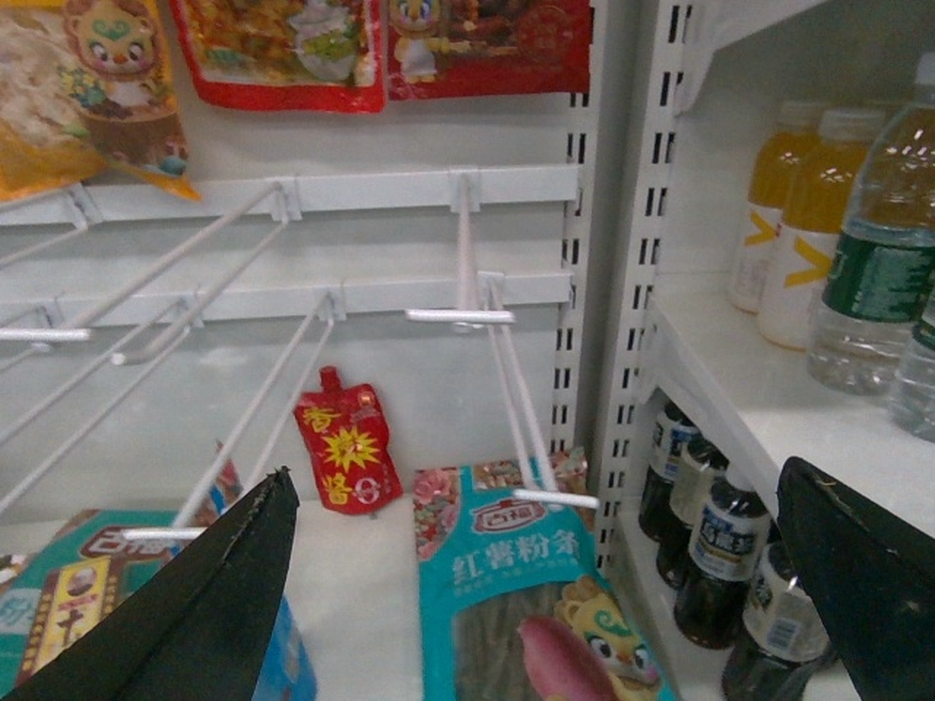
Prompt: If I wanted my jaws lined up with the white shelf board near (780,416), how far would I slide sideways (centimeters)? Roughly is fine.
Response: 20 cm right

Prompt: In the direction the gripper is pointing, how far off is the white shelf board near (780,416) (centimeters)? Roughly is fine.
Response: ~26 cm

